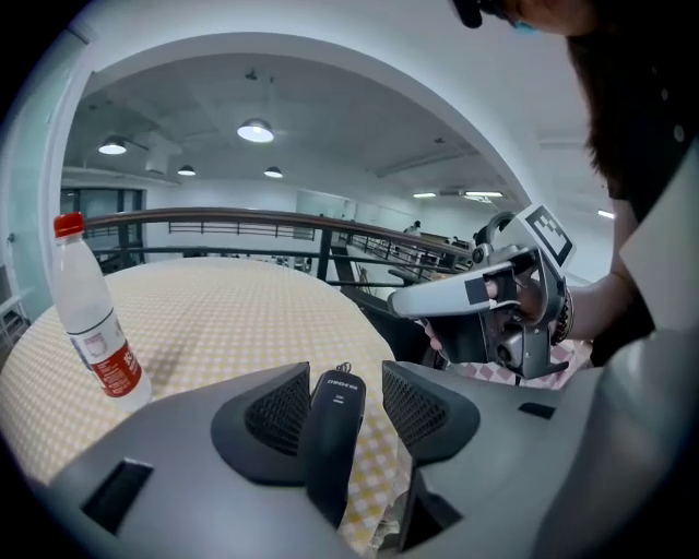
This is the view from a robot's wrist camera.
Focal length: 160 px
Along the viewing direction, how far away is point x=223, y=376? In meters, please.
Approx. 0.183 m
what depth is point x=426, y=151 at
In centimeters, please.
Approx. 336.7 cm
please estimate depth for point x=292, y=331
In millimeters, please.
Approx. 314 mm
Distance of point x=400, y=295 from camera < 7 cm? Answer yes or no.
No
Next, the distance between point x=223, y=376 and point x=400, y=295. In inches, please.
Approx. 10.2 in
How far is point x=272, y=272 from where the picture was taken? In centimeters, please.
Approx. 59.5 cm
